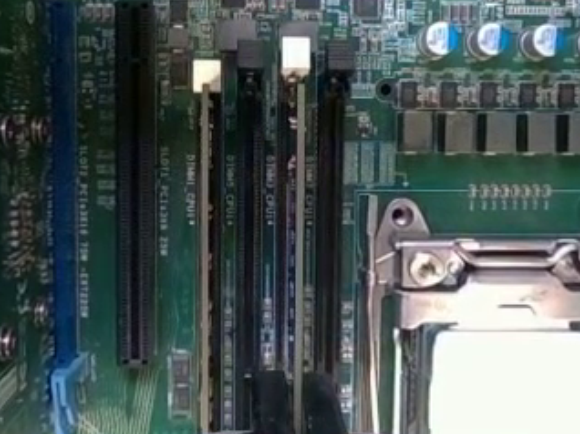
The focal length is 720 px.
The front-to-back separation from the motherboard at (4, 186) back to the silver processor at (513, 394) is 53 mm.
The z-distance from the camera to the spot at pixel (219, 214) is 180 mm.
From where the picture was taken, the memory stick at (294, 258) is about 182 mm away.
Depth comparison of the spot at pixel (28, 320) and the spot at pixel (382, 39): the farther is the spot at pixel (382, 39).
